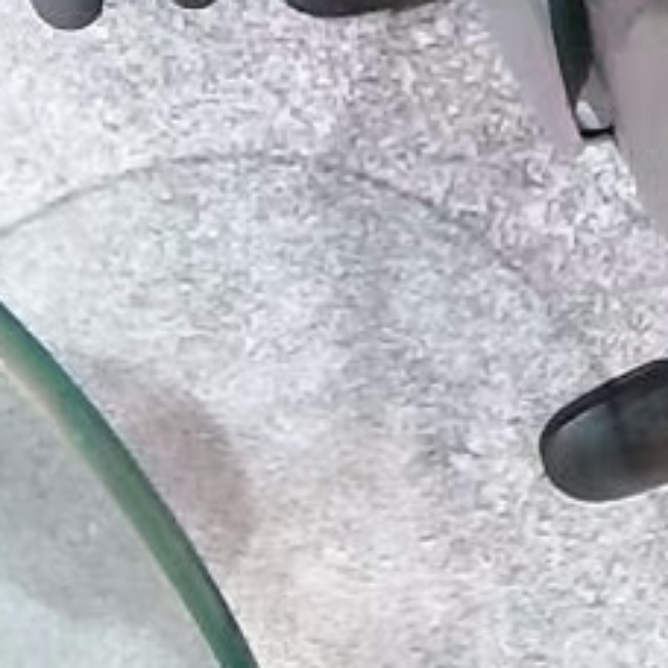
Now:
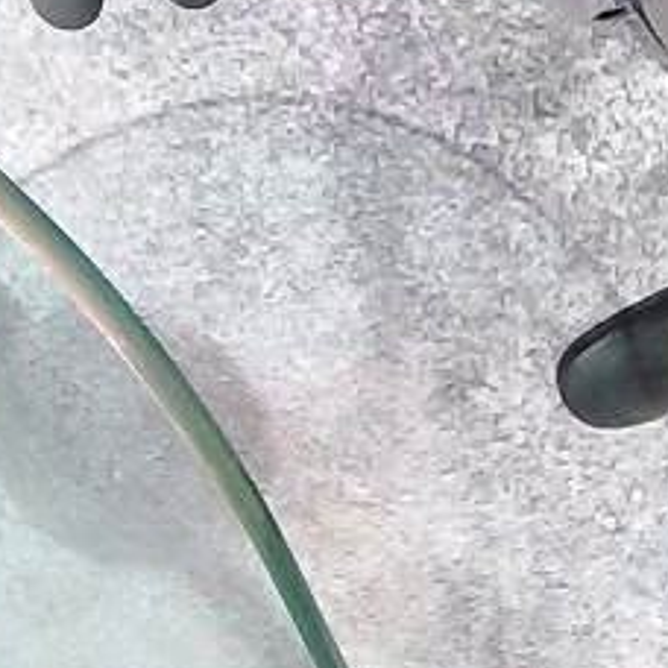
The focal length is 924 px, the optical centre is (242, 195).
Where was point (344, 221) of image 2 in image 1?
[330, 281]
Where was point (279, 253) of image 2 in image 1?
[264, 311]
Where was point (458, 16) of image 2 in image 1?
[449, 84]
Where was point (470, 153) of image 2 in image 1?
[457, 220]
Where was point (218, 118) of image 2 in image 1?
[207, 175]
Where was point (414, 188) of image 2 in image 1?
[401, 252]
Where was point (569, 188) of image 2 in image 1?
[556, 258]
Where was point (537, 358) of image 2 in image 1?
[520, 427]
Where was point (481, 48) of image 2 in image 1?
[472, 116]
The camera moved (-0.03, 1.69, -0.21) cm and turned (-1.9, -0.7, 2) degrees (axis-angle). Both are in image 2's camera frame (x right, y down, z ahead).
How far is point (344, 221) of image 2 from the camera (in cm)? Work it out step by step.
Match in image 1: (330, 281)
Lens distortion: small
Corrected for the turn = (330, 281) rotated by (1.9, 0.7, -2) degrees = (344, 247)
Disparity in y = 247 - 221 = 26 px
Pixels from centre = 247 - 195 = 52 px
Depth = (focal length * move down - pixels from centre * move ahead) / disparity = (924 * 1.69 - 52 * (-0.21)) / 26 = (1561.56 - (-10.92)) / 26 = 1572.48 / 26 = 60.5 cm
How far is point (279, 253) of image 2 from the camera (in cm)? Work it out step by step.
Match in image 1: (264, 311)
Lens distortion: small
Corrected for the turn = (264, 311) rotated by (1.9, 0.7, -2) degrees = (279, 279)
Disparity in y = 279 - 253 = 26 px
Pixels from centre = 279 - 195 = 84 px
Depth = (focal length * move down - pixels from centre * move ahead) / disparity = (924 * 1.69 - 84 * (-0.21)) / 26 = (1561.56 - (-17.64)) / 26 = 1579.2 / 26 = 60.7 cm
